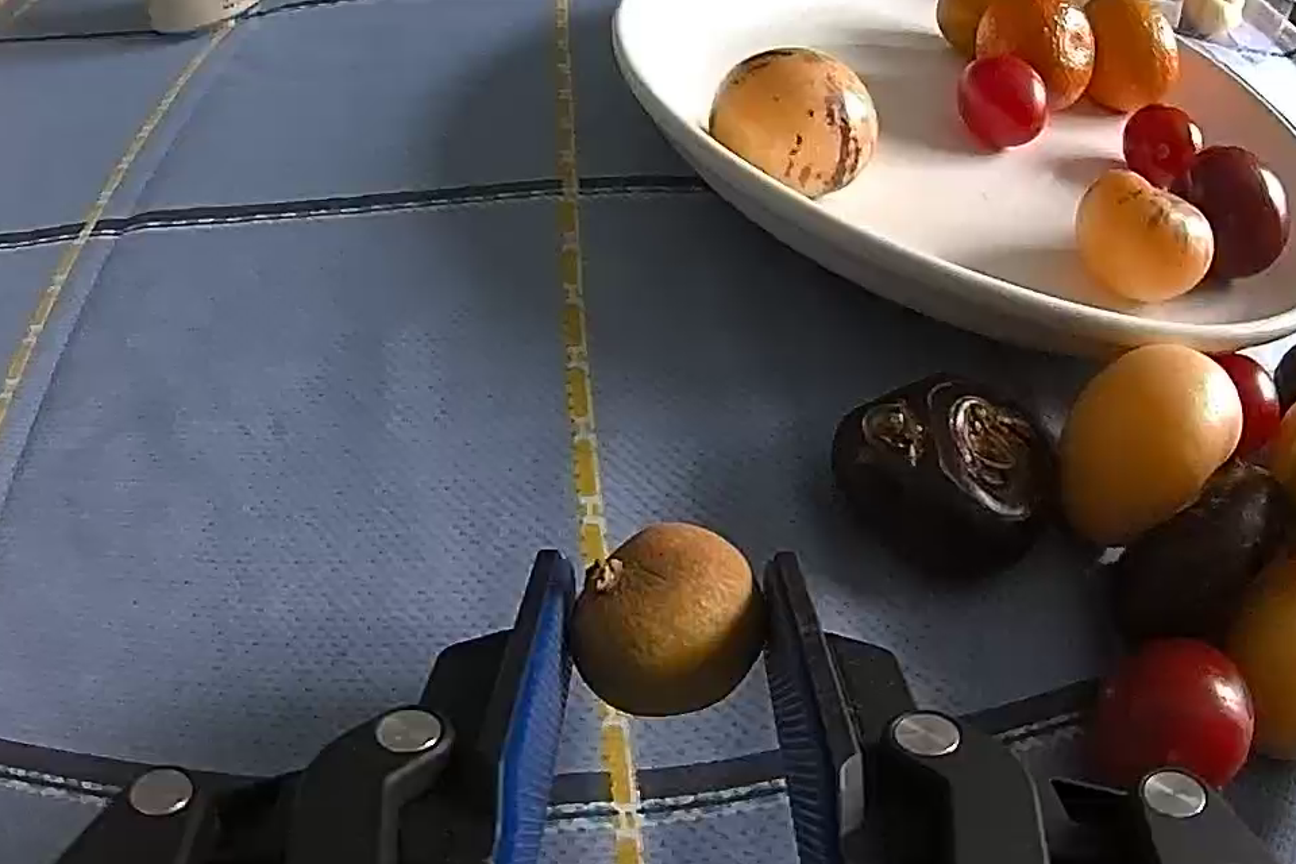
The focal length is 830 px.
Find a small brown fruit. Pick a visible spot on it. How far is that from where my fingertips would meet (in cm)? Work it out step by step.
Where the fingertips would meet: pixel (668, 582), depth ~ 13.1 cm
Small brown fruit: pixel (668, 618), depth ~ 10.7 cm
Ahead = object depth - fingertip depth = 10.7 - 13.1 = -2.4 cm
Right of the fingertips ~ 0.0 cm
Down from the fingertips ~ -0.1 cm
Straight-line distance = sqrt(ahead**2 + right**2 + down**2) = sqrt((-2.4)**2 + 0.0**2 + (-0.1)**2) = 2.4 cm
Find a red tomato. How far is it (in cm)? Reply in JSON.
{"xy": [1179, 698], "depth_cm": 11.5}
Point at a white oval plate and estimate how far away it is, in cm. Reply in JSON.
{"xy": [947, 230], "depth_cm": 22.4}
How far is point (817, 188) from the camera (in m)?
0.213
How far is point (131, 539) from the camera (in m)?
0.150
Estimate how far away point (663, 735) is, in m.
0.135
